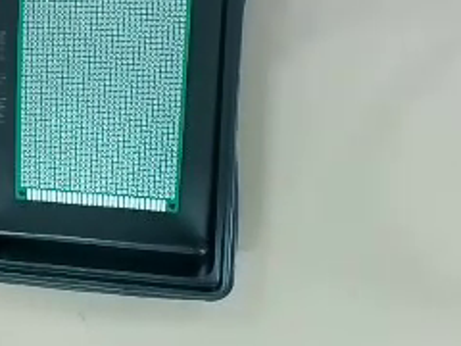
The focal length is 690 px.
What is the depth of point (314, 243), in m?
0.318
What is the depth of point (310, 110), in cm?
30.1
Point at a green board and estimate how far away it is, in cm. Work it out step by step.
Pixel: (104, 31)
Edges: (17, 73), (184, 81)
Size in the image = √((184 − 17)² + (81 − 73)²) = 167 px
Physical size ≈ 7.9 cm
Distance = focal length × physical size / size in the image = 690 × 7.9 / 167 = 32.6 cm
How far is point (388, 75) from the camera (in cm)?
29.2
